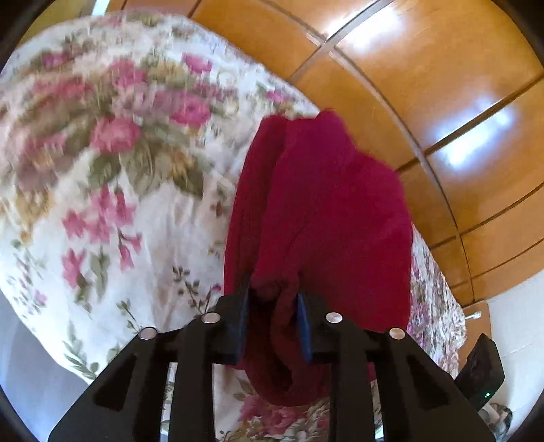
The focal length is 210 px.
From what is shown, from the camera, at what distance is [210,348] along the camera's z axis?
6.5 centimetres

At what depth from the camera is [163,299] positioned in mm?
111

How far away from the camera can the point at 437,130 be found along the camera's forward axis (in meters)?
0.40

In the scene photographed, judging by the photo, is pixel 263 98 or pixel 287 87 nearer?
pixel 263 98

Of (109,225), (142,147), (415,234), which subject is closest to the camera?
(109,225)

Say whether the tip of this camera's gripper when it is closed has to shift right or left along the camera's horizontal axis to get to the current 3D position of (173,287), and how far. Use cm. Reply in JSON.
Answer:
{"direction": "left", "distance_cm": 6.1}

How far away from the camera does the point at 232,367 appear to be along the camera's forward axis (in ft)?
0.39

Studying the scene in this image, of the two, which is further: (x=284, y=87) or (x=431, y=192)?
(x=431, y=192)

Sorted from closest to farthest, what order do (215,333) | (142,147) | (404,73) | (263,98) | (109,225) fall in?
1. (215,333)
2. (109,225)
3. (142,147)
4. (263,98)
5. (404,73)

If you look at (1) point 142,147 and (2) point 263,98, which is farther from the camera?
(2) point 263,98

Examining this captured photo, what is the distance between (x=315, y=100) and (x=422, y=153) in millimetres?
338

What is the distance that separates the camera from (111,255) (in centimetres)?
9.9

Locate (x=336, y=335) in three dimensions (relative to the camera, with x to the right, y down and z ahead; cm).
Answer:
(2.4, 4.1, 7.0)

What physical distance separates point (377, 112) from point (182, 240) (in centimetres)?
54.9

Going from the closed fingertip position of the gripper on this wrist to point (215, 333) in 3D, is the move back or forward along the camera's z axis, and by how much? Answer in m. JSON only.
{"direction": "back", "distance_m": 0.060}

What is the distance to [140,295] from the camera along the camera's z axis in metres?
0.10

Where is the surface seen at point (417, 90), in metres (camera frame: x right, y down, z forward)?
(0.366, -0.344, 0.348)

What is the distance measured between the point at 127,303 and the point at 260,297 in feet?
0.26

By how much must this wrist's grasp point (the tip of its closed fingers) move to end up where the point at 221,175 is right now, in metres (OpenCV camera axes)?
(-0.045, -0.081, 0.050)

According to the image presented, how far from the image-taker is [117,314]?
0.09 meters

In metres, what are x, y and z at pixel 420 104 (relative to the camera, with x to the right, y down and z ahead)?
(0.382, -0.316, 0.370)

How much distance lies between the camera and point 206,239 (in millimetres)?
146

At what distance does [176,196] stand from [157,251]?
0.04 m

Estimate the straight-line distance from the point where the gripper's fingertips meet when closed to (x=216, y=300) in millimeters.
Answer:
41

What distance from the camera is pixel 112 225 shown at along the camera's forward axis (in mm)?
105

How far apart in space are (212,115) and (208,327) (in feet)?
0.72

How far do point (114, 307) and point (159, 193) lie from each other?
0.09 meters
